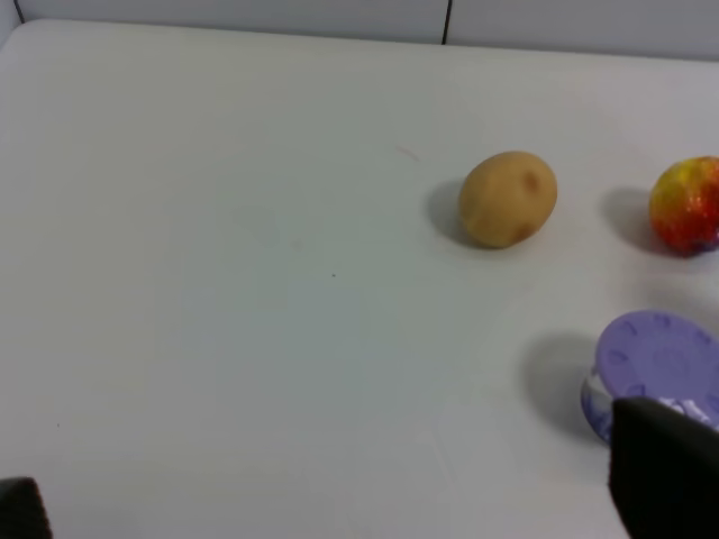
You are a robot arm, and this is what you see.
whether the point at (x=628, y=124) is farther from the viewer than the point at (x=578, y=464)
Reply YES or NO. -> YES
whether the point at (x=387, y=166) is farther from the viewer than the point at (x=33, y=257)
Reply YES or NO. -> YES
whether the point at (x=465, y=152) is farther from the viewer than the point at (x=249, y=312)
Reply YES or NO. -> YES
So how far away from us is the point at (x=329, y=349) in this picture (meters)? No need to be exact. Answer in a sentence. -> The camera is 0.42 m from the point at (x=329, y=349).
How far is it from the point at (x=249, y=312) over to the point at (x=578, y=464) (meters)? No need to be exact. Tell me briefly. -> 0.21 m
